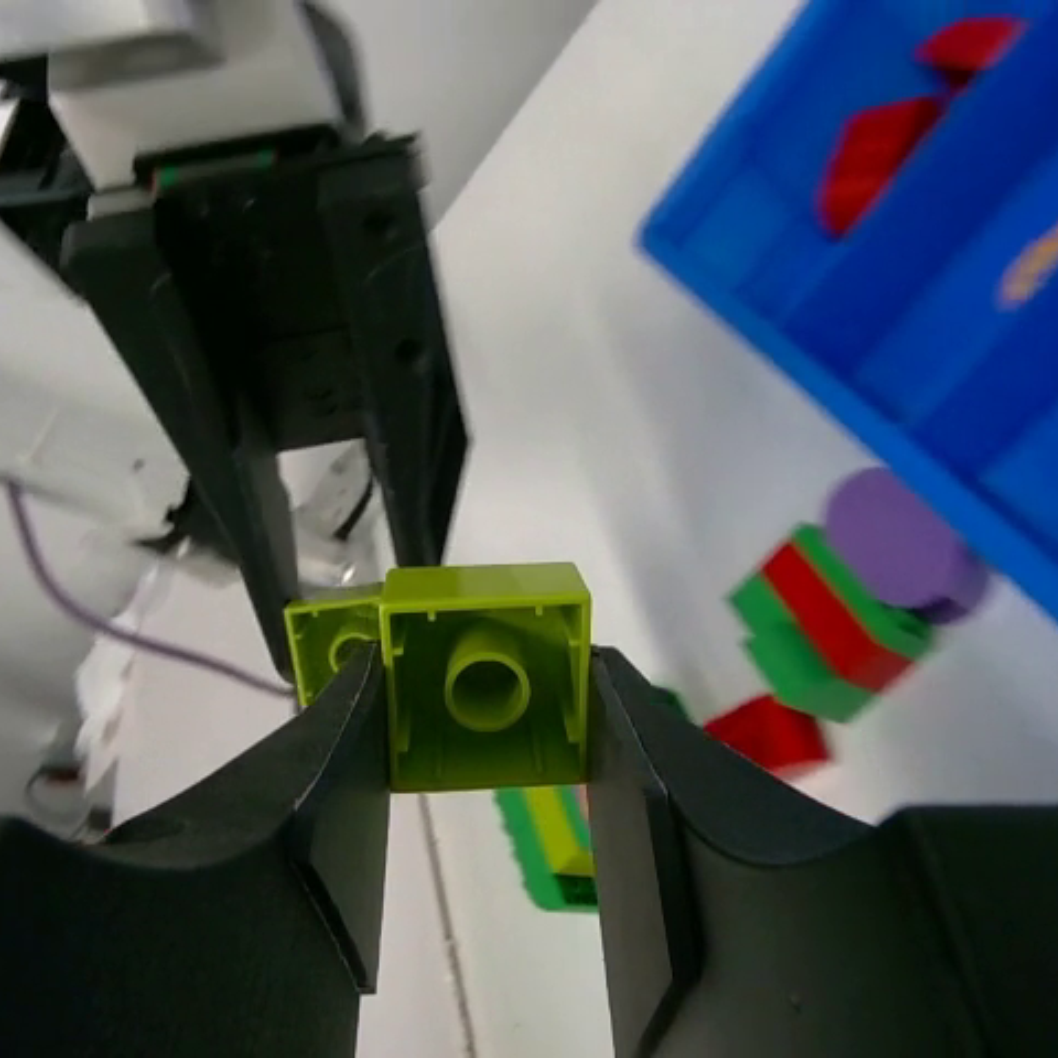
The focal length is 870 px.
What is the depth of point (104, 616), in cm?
110.0
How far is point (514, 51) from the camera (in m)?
0.776
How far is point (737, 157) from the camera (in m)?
0.392
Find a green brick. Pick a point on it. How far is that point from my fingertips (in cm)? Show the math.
Where the fingertips would meet: at (491, 666), depth ≈ 14.9 cm
Green brick: at (483, 640), depth ≈ 13.3 cm
Forward = object depth - fingertip depth = 13.3 - 14.9 = -1.6 cm
Right of the fingertips ≈ -0.1 cm
Down from the fingertips ≈ -0.6 cm
Straight-line distance = sqrt(forward^2 + right^2 + down^2) = sqrt((-1.6)^2 + (-0.1)^2 + (-0.6)^2) = 1.7 cm
